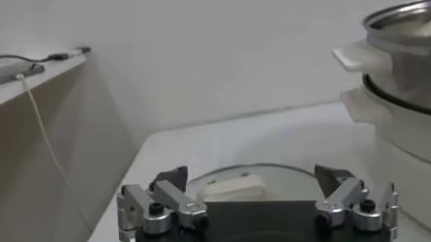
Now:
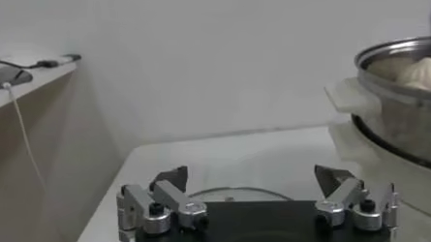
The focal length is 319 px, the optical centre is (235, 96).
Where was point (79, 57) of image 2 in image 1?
[89, 50]
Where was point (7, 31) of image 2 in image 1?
[17, 28]
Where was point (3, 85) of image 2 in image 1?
[17, 77]
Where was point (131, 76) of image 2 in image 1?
[140, 64]
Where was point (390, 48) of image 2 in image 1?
[400, 11]
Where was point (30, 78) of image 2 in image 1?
[42, 70]
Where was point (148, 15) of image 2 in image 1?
[153, 1]
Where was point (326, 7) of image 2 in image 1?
out of view
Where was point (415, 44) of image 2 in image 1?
[425, 5]
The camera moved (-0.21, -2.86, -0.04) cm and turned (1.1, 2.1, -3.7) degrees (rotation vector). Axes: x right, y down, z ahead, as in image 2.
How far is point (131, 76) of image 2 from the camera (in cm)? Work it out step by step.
Same point in image 1: (140, 64)
Lens distortion: small
Without the rotation = (140, 64) rotated by (-1.1, -2.1, 3.7) degrees = (129, 63)
Disparity in y = 63 - 76 = -13 px
Pixels from centre = 63 - 96 = -33 px
Depth = (focal length · move down - pixels from centre · move ahead) / disparity = (319 · (-2.86) - (-33) · (-0.04)) / (-13) = (-912.34 - 1.32) / (-13) = -913.66 / (-13) = 70.3 cm
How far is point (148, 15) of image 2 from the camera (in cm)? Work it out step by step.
Same point in image 1: (153, 1)
Lens distortion: small
Without the rotation = (153, 1) rotated by (-1.1, -2.1, 3.7) degrees = (147, 1)
Disparity in y = 1 - 15 = -14 px
Pixels from centre = 1 - 96 = -95 px
Depth = (focal length · move down - pixels from centre · move ahead) / disparity = (319 · (-2.86) - (-95) · (-0.04)) / (-14) = (-912.34 - 3.8) / (-14) = -916.14 / (-14) = 65.4 cm
